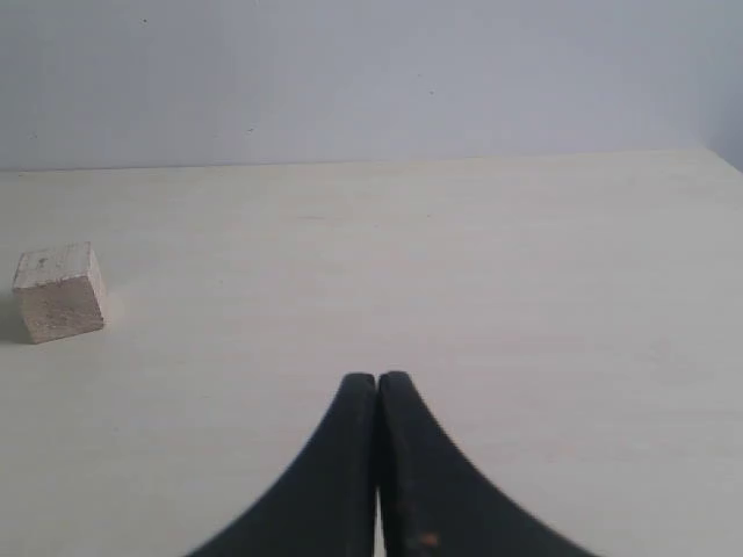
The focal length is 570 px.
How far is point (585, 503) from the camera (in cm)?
30.9
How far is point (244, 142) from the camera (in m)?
0.679
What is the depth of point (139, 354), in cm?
41.5
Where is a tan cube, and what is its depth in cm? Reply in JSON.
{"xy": [60, 291], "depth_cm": 41.2}
